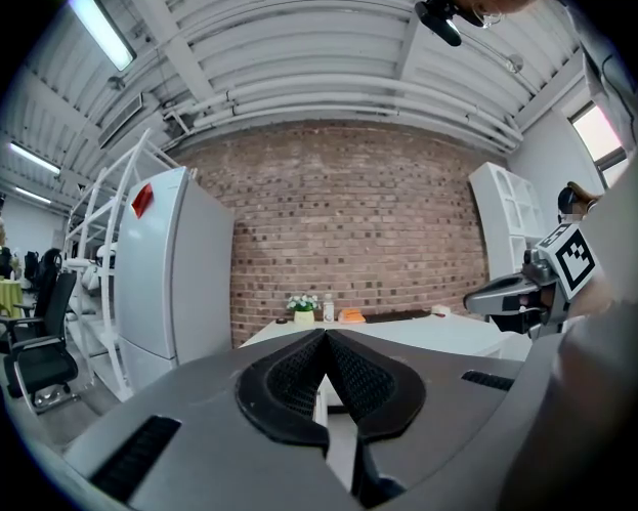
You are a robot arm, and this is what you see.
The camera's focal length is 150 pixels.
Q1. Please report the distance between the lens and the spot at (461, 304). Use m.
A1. 0.952 m

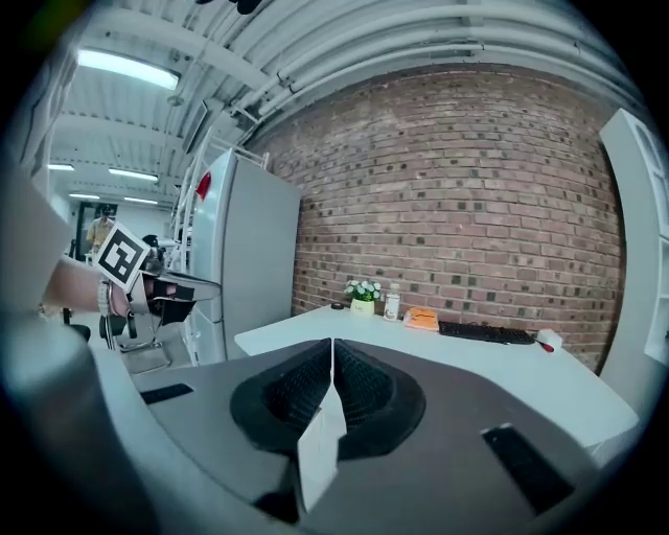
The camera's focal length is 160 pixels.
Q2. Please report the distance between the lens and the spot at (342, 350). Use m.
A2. 0.096 m

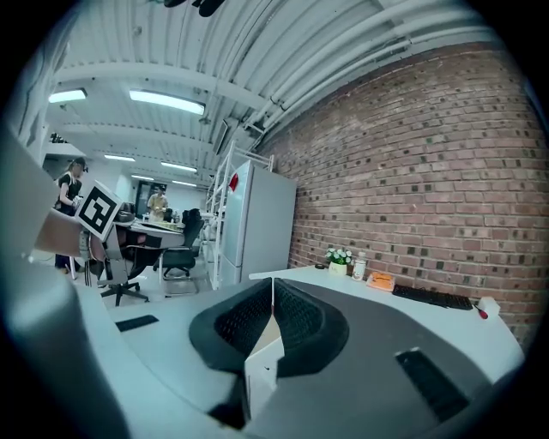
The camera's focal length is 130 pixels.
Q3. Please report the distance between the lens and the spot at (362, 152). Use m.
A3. 0.795 m

